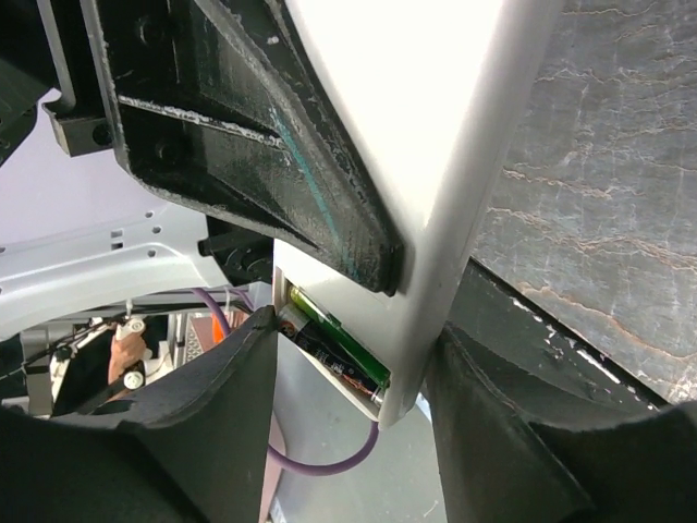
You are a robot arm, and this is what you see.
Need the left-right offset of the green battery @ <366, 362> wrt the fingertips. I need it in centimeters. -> Looks like 0.4 cm to the right.
